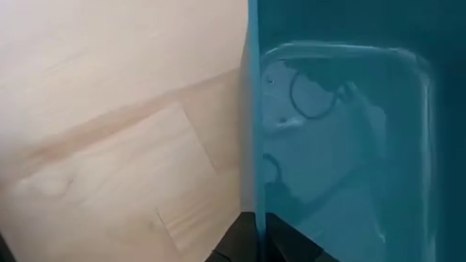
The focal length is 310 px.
The distance from the gripper fingertips to the blue bin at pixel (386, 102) is what?
1) 0.040 m 2) 0.070 m 3) 0.023 m 4) 0.121 m
=> 4) 0.121 m
